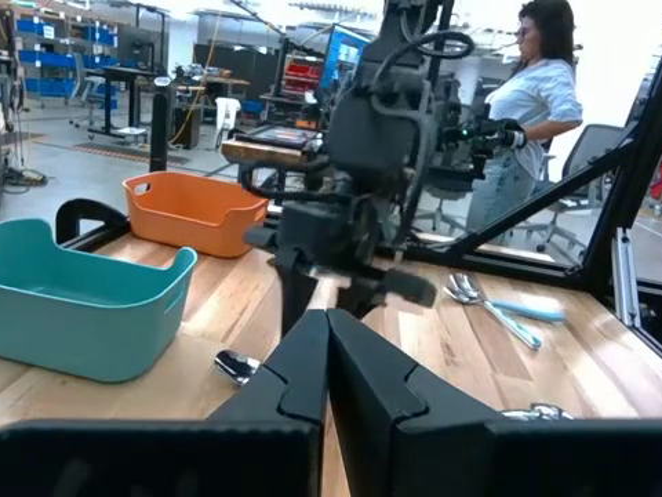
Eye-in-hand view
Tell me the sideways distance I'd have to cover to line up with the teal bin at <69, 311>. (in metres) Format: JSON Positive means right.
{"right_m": -0.175}
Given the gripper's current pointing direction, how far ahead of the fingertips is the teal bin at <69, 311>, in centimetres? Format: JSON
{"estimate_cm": 20.2}
